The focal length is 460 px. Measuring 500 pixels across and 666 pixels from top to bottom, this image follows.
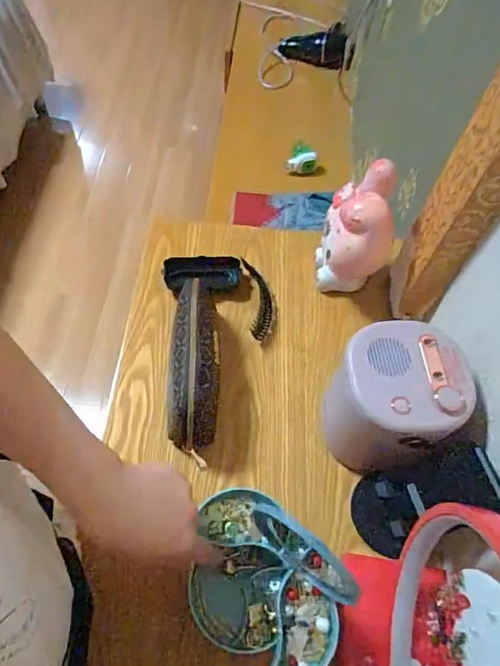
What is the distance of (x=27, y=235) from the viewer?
1650mm

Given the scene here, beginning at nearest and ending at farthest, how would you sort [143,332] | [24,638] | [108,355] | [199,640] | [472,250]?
[24,638]
[199,640]
[472,250]
[143,332]
[108,355]

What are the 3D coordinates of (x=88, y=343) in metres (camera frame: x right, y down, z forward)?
(-0.599, 0.042, 1.666)

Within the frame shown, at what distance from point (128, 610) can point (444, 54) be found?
58.71 inches

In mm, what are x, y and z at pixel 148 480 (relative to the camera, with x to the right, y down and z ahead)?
(-81, 118, 359)

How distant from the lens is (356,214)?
553 millimetres

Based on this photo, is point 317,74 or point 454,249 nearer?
point 454,249

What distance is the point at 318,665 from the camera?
39.0 cm

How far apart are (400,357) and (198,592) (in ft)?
0.98

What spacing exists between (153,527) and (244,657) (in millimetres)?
159

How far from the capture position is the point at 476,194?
466mm

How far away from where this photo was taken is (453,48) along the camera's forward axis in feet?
4.22

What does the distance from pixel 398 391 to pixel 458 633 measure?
19.4cm

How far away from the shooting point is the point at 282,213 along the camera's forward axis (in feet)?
3.18

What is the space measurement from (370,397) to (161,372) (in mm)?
273

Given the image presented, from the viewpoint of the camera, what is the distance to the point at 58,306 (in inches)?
65.40

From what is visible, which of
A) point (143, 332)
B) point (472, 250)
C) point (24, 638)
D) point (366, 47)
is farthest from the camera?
point (366, 47)

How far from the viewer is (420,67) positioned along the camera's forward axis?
134.3cm

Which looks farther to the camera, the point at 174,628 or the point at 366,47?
the point at 366,47

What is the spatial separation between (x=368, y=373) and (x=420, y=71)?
4.086 feet

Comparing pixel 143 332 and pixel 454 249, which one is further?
pixel 143 332

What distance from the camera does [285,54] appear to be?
4.822 feet

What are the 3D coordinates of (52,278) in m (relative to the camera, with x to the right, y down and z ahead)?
(-0.729, -0.199, 1.659)
